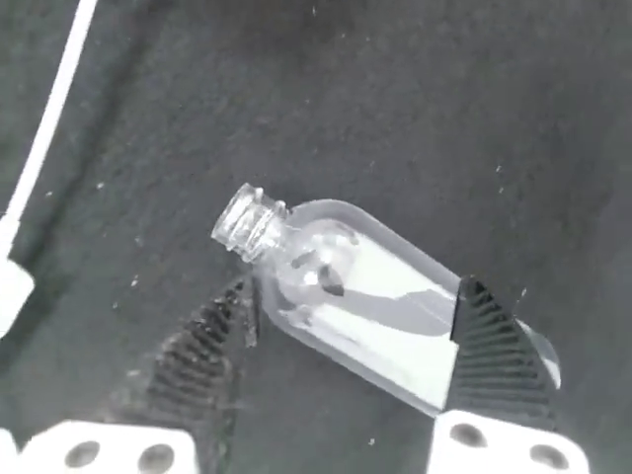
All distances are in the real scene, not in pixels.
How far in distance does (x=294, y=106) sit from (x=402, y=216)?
0.169 ft

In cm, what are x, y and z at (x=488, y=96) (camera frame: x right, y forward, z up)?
(5.9, 15.0, 4.5)

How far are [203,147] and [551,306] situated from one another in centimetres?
13.7

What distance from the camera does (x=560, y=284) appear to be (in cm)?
16.6

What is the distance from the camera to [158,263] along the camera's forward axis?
145mm

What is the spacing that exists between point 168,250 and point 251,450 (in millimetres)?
79

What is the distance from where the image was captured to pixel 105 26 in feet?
0.428

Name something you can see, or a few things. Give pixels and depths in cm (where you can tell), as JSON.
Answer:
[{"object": "clear uncapped plastic bottle", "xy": [380, 301]}, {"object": "black table", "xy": [444, 118], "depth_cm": 14.9}]

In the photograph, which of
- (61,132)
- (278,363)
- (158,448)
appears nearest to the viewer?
(158,448)

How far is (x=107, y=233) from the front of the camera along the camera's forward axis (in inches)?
5.55

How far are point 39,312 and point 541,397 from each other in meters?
0.142

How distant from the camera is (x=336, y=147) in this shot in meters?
0.146

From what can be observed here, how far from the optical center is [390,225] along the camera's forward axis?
0.502 ft

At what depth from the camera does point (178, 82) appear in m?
0.136

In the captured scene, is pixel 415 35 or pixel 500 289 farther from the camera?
pixel 500 289

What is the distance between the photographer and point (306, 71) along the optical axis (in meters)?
0.140

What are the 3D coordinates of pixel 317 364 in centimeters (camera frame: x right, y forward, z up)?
(0.2, 15.9, -4.7)

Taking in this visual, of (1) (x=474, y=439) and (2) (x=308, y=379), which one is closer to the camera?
(1) (x=474, y=439)
